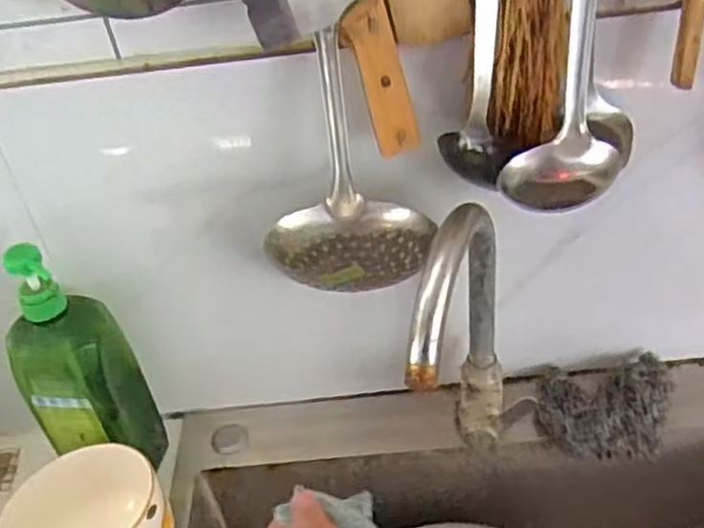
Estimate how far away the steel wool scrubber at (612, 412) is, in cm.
73.5
